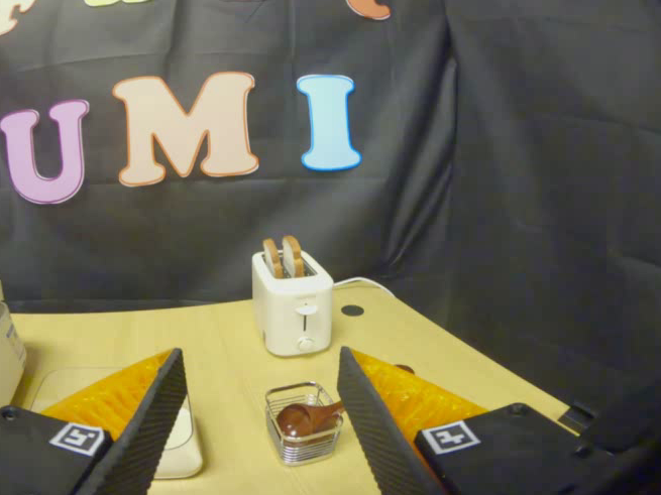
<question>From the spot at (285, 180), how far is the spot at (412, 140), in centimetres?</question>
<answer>42.0</answer>
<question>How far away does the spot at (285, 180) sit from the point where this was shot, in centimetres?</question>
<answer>83.5</answer>
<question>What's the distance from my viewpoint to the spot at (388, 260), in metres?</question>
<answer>0.998</answer>
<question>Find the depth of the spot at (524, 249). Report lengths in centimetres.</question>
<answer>87.9</answer>
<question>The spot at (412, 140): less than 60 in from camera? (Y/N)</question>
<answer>Y</answer>
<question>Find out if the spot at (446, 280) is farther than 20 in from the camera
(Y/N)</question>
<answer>Y</answer>
